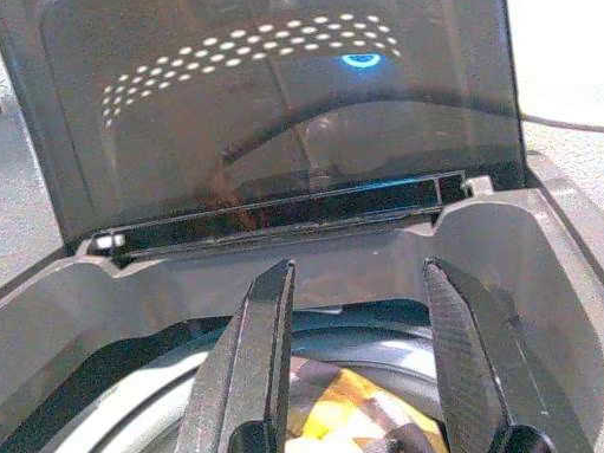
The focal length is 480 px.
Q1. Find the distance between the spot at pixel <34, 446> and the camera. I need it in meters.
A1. 0.401 meters

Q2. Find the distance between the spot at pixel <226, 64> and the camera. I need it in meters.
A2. 0.396 meters

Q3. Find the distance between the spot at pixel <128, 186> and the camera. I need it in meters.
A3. 0.459 meters

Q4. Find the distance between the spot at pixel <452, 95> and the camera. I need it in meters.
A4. 0.355 meters

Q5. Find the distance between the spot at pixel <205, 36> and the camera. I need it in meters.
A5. 0.388 meters

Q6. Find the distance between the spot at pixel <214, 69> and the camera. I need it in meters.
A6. 0.400 meters

